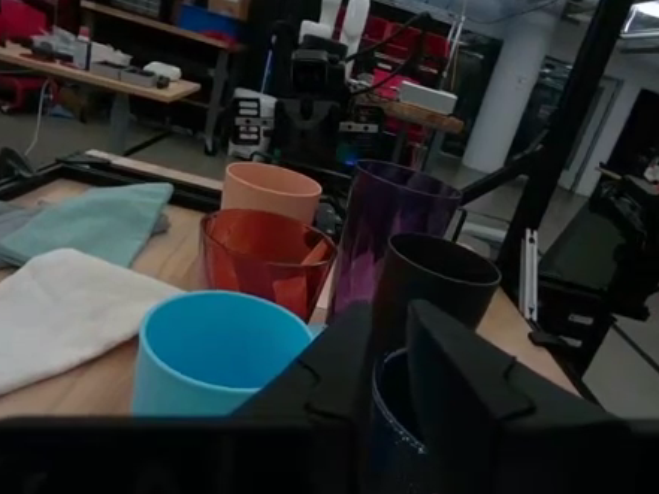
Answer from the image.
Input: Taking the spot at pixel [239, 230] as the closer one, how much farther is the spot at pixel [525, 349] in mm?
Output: 270
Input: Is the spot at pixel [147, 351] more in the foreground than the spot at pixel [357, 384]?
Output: No.
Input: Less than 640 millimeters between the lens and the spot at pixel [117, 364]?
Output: Yes.
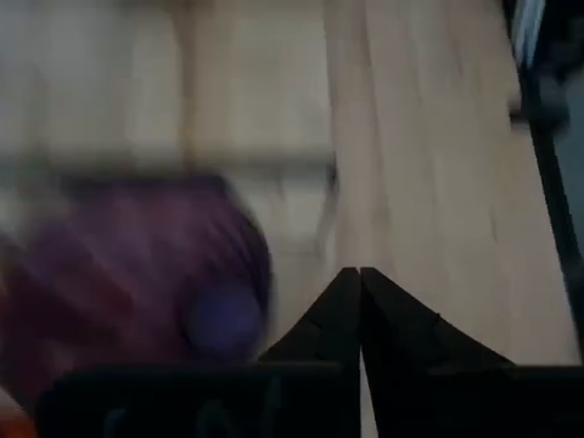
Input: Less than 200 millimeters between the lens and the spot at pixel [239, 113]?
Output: No.
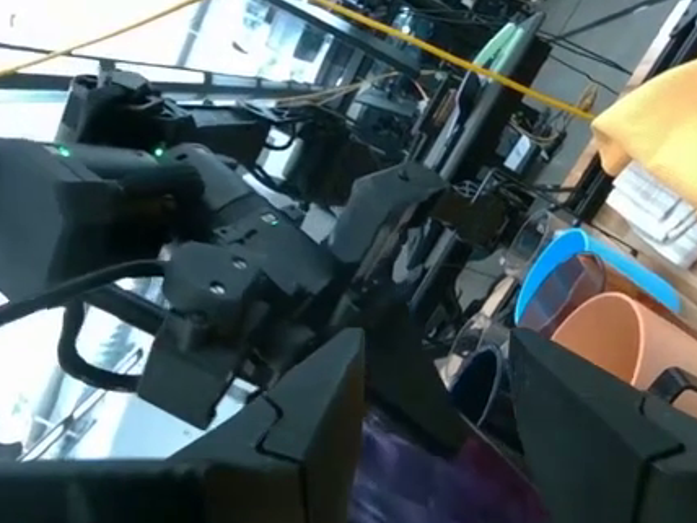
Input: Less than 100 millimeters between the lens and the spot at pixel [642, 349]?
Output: No.
